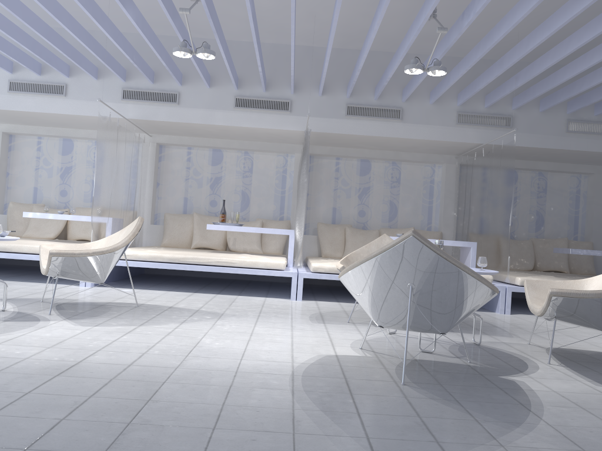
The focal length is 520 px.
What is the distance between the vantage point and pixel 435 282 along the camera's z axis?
2638mm

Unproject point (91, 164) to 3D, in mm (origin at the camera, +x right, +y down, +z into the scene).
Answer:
(-3085, -896, 7675)

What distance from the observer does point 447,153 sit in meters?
7.45

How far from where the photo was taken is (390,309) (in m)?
2.80

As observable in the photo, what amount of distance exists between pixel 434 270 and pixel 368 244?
225cm

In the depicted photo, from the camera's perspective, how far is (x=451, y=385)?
2.57 meters

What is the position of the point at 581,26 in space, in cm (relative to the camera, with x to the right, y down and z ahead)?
(294, -209, 546)

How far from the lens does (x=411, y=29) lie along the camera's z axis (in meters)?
4.58

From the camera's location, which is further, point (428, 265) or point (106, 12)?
point (106, 12)

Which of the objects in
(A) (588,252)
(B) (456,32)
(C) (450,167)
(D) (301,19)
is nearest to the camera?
(B) (456,32)

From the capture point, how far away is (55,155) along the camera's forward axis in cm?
766

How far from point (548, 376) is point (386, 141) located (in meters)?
4.42

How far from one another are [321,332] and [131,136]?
413 centimetres

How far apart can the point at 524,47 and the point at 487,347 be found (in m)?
2.78

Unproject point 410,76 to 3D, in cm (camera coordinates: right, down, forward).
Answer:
(138, -189, 657)

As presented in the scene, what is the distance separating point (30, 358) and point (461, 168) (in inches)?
241

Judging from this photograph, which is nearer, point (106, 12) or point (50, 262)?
point (50, 262)

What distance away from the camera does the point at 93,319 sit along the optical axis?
3659 millimetres

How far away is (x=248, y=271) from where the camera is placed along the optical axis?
5.47 m

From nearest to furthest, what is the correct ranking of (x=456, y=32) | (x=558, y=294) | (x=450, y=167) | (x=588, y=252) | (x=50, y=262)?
(x=558, y=294) → (x=50, y=262) → (x=456, y=32) → (x=588, y=252) → (x=450, y=167)

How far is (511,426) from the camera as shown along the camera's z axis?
2.04 m

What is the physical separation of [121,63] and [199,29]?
1.10m

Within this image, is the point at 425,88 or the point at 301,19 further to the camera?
the point at 425,88
